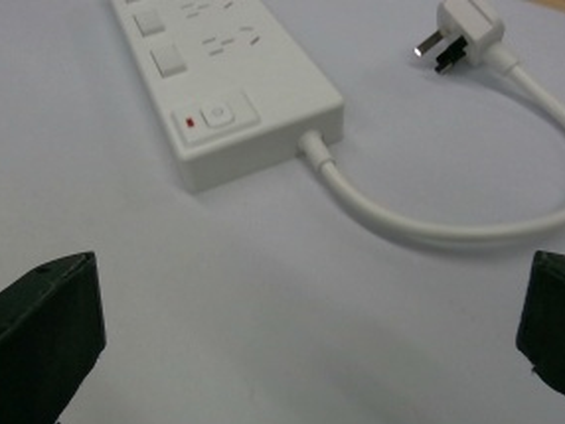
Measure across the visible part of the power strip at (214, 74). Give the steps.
Real span ≈ 8.5 cm
Endpoints: (153, 99), (296, 42)
Span in pixels = √((296 − 153)² + (99 − 42)²) = 154 px
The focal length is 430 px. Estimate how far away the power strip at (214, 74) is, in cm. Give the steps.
Depth = focal length × real span / span in pixels = 430 × 8.5 / 154 = 23.7 cm
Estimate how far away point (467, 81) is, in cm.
25.0
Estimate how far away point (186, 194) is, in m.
0.216
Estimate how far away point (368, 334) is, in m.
0.171
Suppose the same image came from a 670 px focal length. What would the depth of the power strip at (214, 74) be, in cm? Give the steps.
Depth = focal length × real span / span in pixels = 670 × 8.5 / 154 = 37.0 cm
